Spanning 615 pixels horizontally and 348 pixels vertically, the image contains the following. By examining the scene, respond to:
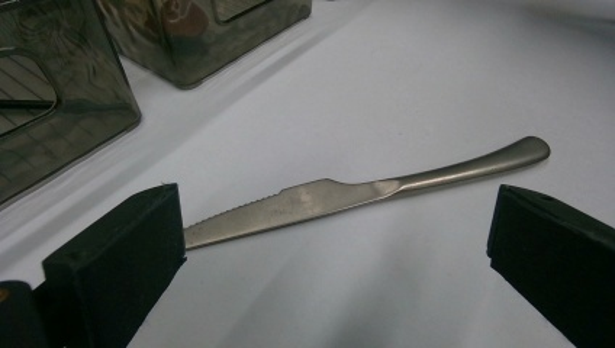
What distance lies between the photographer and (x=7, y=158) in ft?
0.451

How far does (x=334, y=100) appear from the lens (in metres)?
0.212

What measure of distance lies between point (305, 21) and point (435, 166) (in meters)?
0.180

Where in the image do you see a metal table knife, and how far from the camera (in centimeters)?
(363, 195), 16.2 centimeters

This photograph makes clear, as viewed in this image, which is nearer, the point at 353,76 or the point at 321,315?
the point at 321,315

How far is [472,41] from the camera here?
274 millimetres

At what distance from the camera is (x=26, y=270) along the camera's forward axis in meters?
0.129

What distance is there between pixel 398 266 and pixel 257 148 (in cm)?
9.7

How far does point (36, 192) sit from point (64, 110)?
43 millimetres

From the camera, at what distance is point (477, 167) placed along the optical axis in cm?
17.7

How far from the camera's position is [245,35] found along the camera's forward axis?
0.737 feet

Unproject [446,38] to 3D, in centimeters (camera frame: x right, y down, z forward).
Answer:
(12.2, -12.0, 27.5)

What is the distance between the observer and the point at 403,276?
0.138 m

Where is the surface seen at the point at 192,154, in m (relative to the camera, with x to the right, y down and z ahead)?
(-0.064, -0.011, 0.175)

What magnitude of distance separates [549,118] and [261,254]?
0.214 meters

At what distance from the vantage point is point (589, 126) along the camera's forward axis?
21.2 centimetres

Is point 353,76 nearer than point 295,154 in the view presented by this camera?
No
